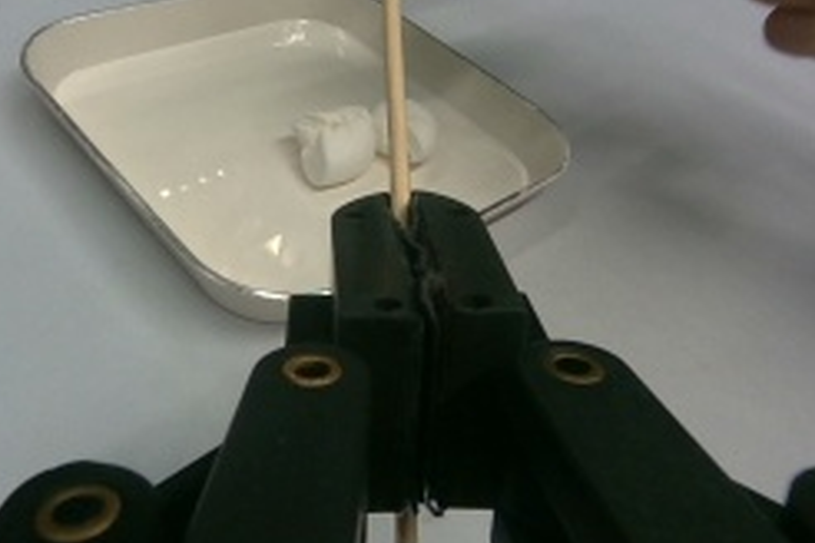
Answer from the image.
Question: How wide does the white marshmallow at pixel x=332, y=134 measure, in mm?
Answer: Probably around 24 millimetres.

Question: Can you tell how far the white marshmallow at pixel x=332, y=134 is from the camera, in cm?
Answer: Depth: 23.5 centimetres.

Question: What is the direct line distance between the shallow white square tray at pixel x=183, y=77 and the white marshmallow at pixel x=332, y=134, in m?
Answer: My estimate is 0.073 metres.

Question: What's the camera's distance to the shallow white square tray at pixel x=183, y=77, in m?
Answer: Roughly 0.273 metres.

